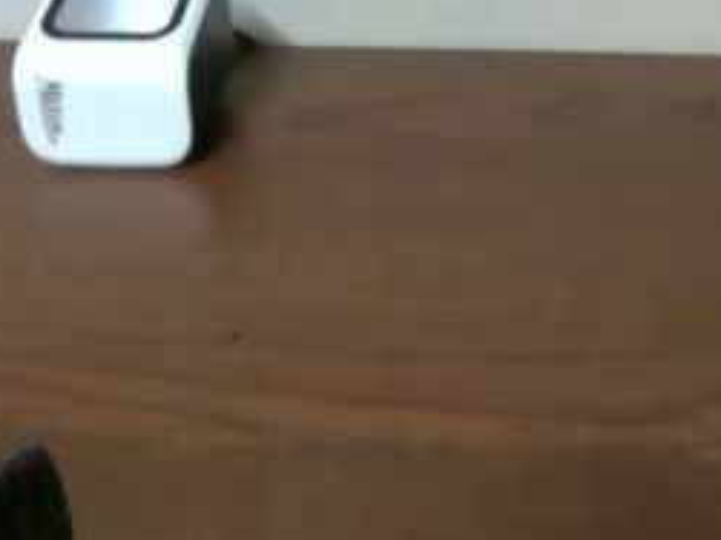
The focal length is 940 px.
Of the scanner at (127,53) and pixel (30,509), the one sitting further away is the scanner at (127,53).
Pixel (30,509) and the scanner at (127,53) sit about 395mm from each other.
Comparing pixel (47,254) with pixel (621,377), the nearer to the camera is pixel (621,377).
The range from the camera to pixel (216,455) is 333mm.
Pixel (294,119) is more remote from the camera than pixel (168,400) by 173mm.
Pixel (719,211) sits 419mm from the camera.
